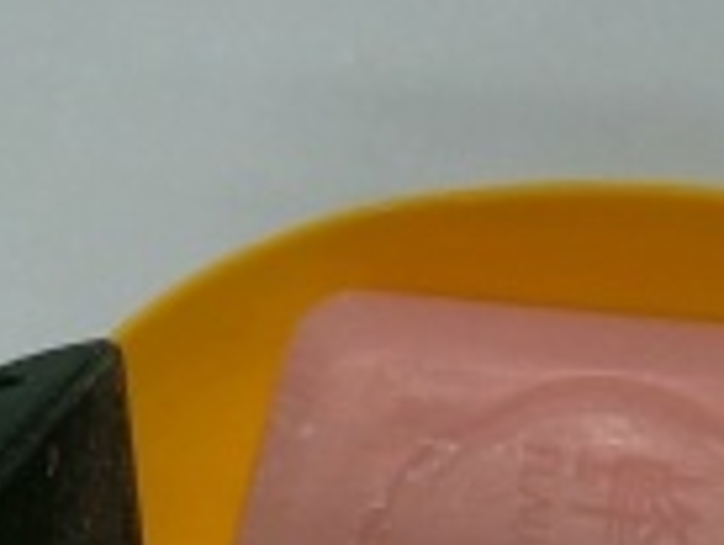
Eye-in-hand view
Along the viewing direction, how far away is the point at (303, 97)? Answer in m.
0.210 m

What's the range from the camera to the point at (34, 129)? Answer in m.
0.226 m

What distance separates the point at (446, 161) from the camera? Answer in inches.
7.7 in

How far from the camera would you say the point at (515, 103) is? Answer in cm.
19.6 cm

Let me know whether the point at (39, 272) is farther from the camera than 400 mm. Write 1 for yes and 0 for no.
0

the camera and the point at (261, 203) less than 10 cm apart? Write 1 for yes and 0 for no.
0

